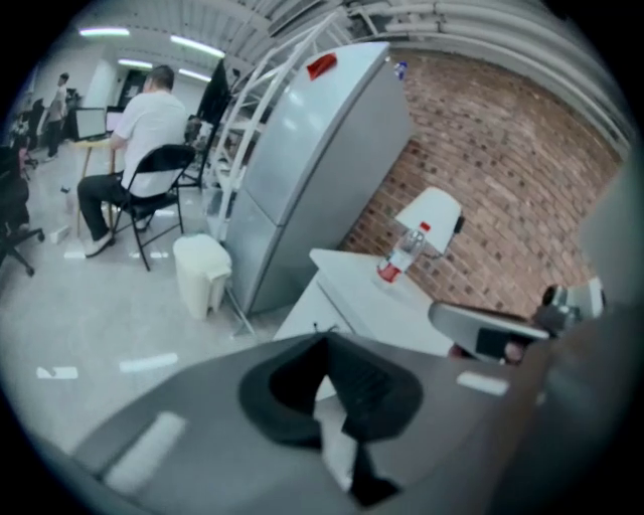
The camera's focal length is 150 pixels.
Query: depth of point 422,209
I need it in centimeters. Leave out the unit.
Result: 41.7
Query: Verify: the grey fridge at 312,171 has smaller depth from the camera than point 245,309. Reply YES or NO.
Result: YES
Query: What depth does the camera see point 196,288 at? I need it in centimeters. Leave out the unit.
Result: 56.2
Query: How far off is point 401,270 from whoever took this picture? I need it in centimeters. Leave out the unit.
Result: 38.0
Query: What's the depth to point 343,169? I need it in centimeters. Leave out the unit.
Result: 57.0
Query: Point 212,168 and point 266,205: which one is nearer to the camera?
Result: point 266,205
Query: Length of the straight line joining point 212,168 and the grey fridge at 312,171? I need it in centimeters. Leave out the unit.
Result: 151.8
